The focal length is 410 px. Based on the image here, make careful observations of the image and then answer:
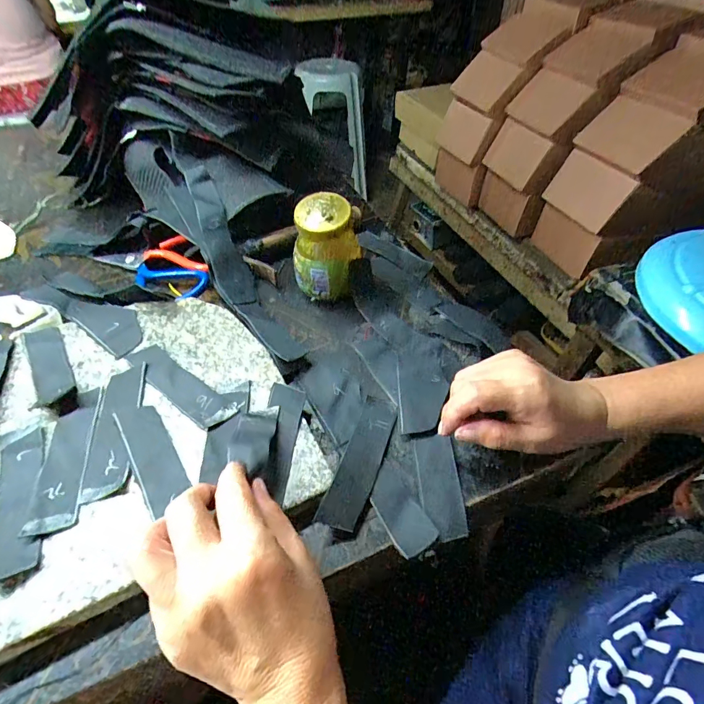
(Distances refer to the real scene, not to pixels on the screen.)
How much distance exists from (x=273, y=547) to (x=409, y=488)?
128 mm

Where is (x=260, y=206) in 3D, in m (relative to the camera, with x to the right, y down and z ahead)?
(-0.105, -0.168, 0.476)

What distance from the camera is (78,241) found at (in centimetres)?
54.0

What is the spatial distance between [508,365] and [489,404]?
0.047 m

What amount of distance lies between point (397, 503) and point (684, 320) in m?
0.482

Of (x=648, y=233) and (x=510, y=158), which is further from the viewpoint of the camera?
(x=510, y=158)

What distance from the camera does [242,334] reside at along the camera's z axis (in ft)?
1.308

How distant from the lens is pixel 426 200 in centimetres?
133.3

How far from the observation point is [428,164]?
51.67 inches

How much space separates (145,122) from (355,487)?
0.504m

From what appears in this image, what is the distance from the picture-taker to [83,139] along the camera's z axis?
564 mm

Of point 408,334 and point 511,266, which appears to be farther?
point 511,266

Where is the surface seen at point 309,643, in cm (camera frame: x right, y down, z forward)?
(-2.2, 14.9, 21.1)

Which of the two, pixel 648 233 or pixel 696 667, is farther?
pixel 648 233

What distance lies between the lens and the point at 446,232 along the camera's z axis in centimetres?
130.0

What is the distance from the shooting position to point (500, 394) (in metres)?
0.281

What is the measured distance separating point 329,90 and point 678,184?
149.0 centimetres

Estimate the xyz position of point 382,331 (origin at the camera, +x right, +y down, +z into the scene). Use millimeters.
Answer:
(31, -21, 423)

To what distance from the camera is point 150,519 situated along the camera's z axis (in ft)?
0.913

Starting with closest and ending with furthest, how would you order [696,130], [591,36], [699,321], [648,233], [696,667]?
[696,667] < [699,321] < [696,130] < [648,233] < [591,36]

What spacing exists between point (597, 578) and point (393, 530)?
7.26 inches

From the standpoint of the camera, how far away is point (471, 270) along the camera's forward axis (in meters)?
1.218

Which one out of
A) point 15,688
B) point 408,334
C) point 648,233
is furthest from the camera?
point 648,233
